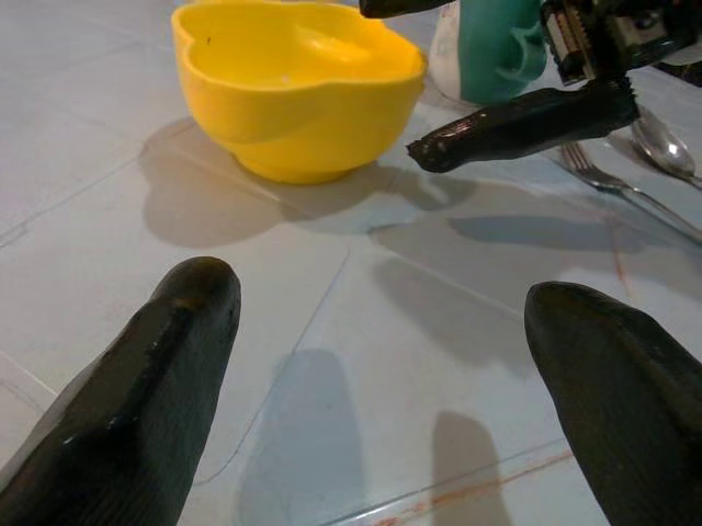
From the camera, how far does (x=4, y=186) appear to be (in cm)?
16.9

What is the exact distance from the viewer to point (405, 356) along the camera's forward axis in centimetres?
13.8

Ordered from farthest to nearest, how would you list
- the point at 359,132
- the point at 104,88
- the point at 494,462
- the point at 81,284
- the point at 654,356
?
the point at 104,88, the point at 359,132, the point at 81,284, the point at 494,462, the point at 654,356

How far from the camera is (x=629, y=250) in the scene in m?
0.199

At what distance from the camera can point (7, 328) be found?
0.122m

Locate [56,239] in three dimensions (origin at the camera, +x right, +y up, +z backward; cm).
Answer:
(-10.3, 0.8, -15.2)

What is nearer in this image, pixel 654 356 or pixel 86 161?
pixel 654 356

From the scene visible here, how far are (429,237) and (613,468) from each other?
0.404 ft

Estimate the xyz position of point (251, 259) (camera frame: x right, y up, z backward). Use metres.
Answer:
(-0.037, 0.001, -0.161)

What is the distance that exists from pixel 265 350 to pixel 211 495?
0.139 ft

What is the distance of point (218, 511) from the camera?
10.0cm

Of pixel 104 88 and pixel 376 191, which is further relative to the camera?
pixel 104 88

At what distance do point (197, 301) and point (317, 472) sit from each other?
0.188 feet

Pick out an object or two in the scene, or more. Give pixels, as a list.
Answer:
- bowl (296, 89)

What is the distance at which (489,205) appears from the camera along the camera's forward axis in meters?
0.209

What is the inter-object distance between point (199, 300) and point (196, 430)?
24mm

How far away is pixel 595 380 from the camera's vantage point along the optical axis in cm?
7.5

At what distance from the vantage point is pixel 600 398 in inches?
2.90
